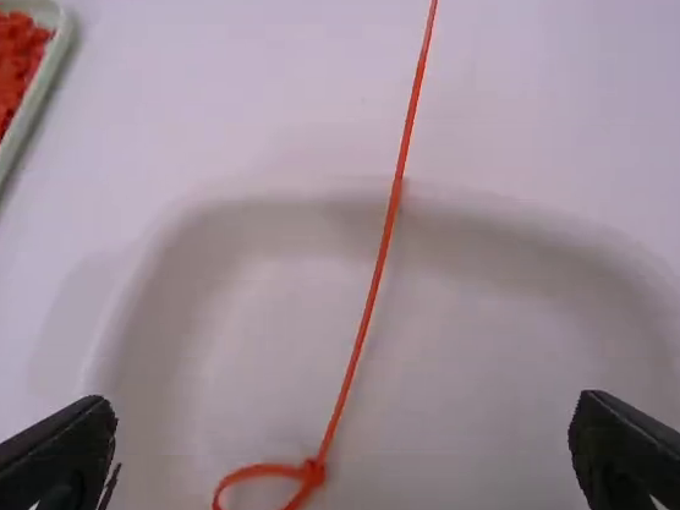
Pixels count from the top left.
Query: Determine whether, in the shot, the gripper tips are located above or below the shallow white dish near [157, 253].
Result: below
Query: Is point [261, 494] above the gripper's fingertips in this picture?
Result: no
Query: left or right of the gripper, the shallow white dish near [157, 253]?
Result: left
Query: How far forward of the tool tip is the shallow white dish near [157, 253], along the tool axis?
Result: 8.9 cm
